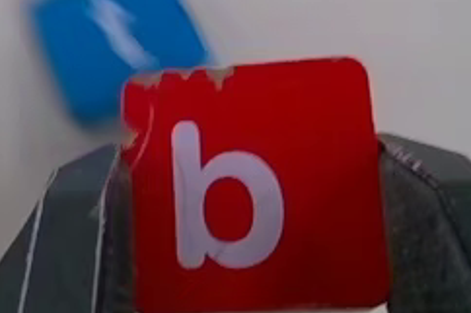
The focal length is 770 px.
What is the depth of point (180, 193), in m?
0.100
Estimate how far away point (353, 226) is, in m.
0.095
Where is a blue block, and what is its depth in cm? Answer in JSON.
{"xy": [115, 26], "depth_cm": 15.6}
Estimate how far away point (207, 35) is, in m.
0.158
